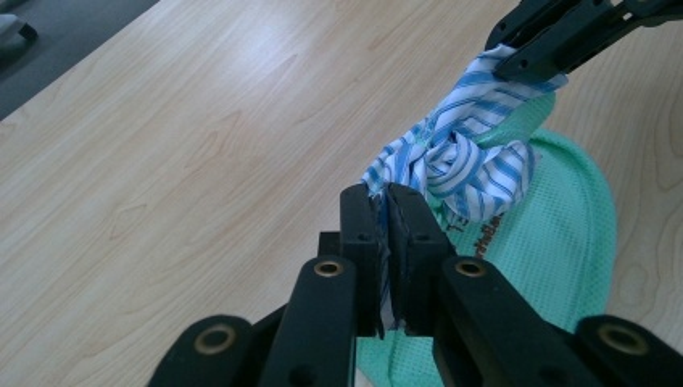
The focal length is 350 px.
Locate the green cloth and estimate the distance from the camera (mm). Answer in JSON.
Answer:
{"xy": [556, 242], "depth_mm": 195}

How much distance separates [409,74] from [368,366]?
207 mm

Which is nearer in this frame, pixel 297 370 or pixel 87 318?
pixel 297 370

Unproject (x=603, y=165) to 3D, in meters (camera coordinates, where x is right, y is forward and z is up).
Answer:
(0.165, 0.217, 0.017)

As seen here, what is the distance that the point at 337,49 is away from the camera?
0.294 meters

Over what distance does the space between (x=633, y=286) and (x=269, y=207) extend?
21.2cm

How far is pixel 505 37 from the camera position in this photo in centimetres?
13.4

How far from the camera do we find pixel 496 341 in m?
0.052

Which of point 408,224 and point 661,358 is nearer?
point 661,358

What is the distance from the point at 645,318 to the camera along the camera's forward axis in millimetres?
176

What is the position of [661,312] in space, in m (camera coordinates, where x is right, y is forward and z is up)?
(0.164, 0.177, -0.061)

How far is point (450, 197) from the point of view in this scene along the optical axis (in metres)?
0.138

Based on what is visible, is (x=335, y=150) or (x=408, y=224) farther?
(x=335, y=150)

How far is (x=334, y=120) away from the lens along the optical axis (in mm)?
259

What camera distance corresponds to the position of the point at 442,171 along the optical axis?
0.127 meters

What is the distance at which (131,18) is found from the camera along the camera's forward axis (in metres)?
1.245

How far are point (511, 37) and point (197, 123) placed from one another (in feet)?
0.747

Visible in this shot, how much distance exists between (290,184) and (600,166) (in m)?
0.198
